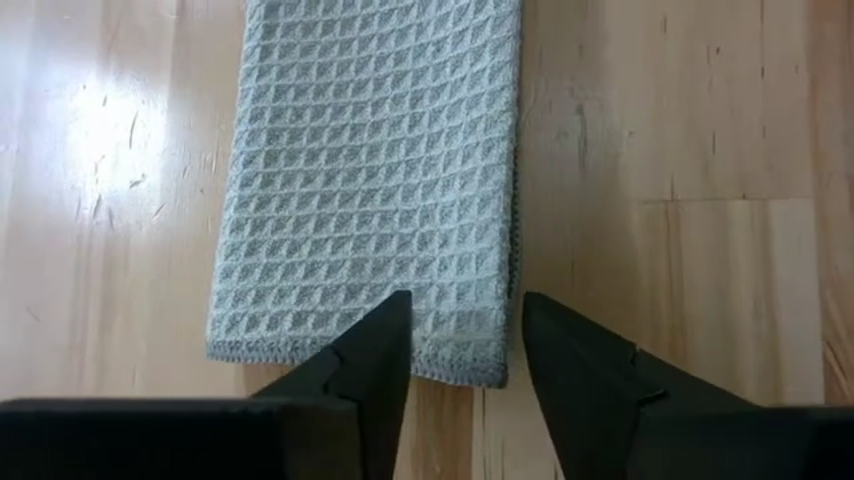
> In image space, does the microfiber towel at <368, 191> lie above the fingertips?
Yes.
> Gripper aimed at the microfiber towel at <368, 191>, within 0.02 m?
No.
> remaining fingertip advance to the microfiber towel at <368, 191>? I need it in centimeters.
4.0 cm.
